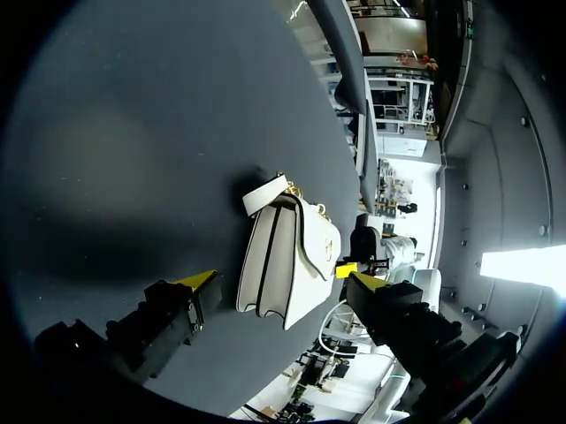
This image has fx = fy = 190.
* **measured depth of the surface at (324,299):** 0.3 m
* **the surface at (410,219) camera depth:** 4.5 m
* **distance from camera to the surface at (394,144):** 4.3 m
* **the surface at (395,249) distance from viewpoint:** 0.4 m
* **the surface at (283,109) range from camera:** 0.2 m
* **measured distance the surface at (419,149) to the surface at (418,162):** 0.6 m
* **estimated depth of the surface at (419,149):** 4.1 m
